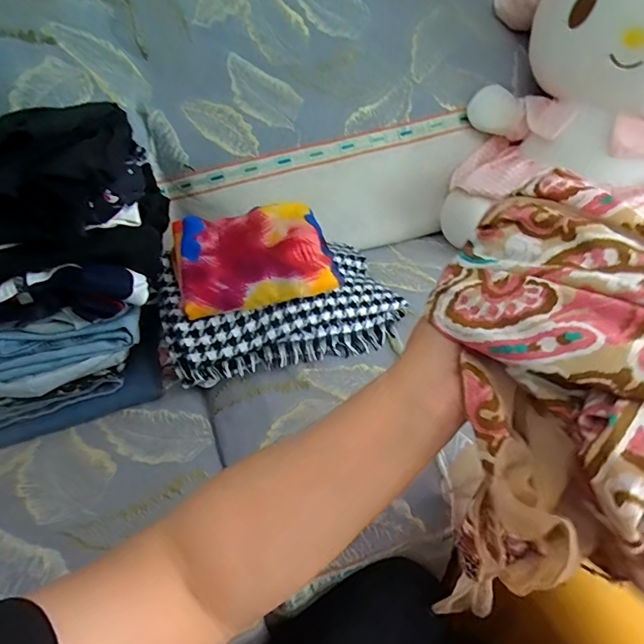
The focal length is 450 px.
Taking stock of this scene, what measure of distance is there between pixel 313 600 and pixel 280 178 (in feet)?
2.206

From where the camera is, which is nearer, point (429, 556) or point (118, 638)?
point (118, 638)

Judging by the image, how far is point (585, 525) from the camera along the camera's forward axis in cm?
25.6

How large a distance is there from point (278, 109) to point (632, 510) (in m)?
0.841

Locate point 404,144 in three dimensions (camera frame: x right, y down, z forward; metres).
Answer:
(0.161, -0.346, 0.879)

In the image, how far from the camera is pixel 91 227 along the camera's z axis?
570 millimetres

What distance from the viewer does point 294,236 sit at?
65.6cm

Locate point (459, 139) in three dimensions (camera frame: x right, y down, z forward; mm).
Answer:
(273, -362, 895)

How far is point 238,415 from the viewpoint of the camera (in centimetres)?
61.3

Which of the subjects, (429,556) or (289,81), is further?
(289,81)

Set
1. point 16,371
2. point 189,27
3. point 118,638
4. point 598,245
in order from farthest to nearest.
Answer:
point 189,27
point 16,371
point 598,245
point 118,638

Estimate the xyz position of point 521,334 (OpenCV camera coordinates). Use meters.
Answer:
(0.118, 0.007, 0.266)

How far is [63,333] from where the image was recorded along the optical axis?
576mm

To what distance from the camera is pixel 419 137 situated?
88.4cm

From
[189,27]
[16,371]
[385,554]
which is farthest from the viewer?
[189,27]

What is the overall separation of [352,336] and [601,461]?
45.5 cm

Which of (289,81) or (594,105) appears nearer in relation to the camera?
(594,105)

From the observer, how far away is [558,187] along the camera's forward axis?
1.006 feet

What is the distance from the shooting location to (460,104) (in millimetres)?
905

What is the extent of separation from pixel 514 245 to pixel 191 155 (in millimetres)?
717

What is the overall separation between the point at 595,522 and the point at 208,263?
536mm

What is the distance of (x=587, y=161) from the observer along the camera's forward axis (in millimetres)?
774

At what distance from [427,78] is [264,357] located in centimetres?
67.3
